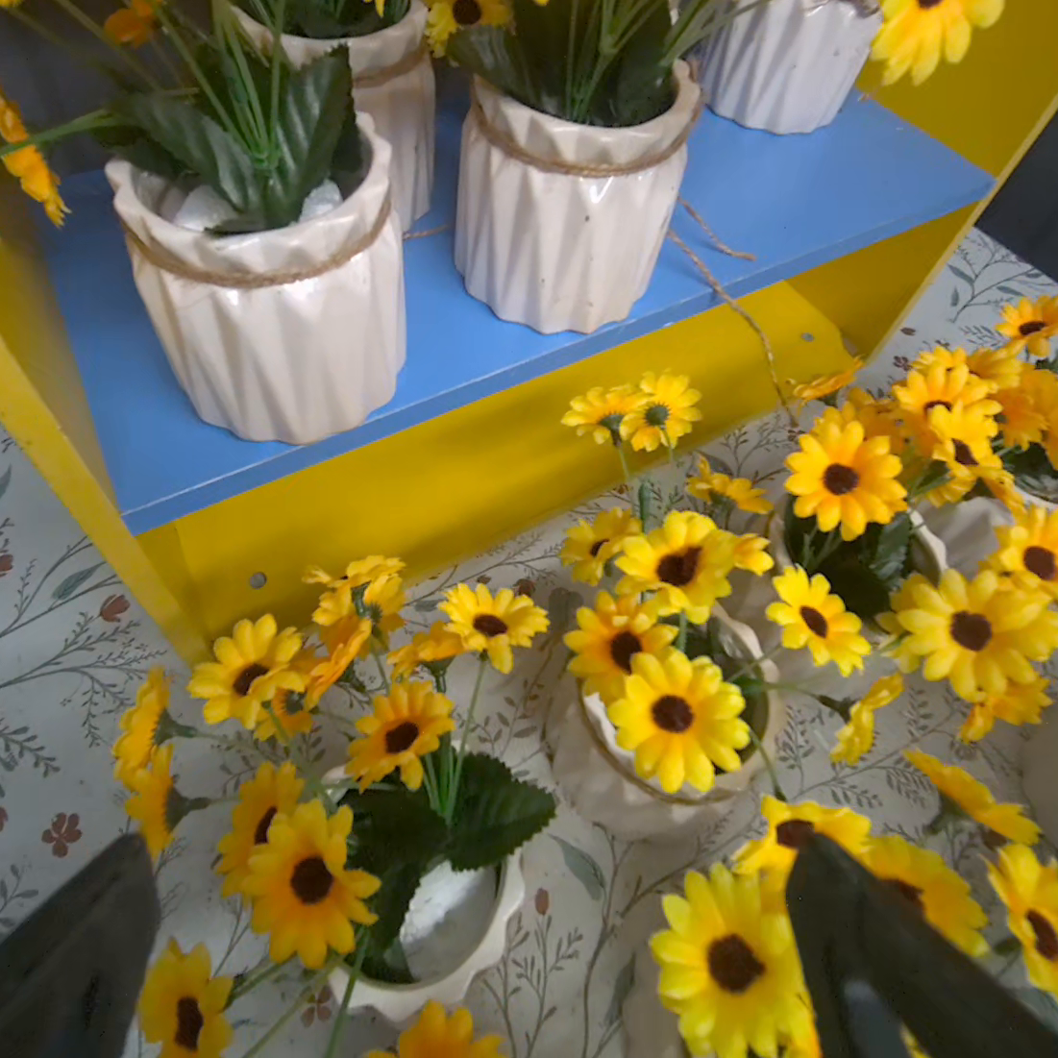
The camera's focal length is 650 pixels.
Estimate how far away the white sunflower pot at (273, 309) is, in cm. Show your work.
True size ≈ 8.1 cm
Edge pixels: (149, 312), (402, 266)
Size in pixels = √((402 − 149)² + (312 − 266)²) = 257 px
Distance = focal length × true size ÷ size in pixels = 650 × 8.1 ÷ 257 = 20.5 cm
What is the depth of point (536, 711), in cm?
33.6
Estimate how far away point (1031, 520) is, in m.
0.208
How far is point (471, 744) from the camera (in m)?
0.326
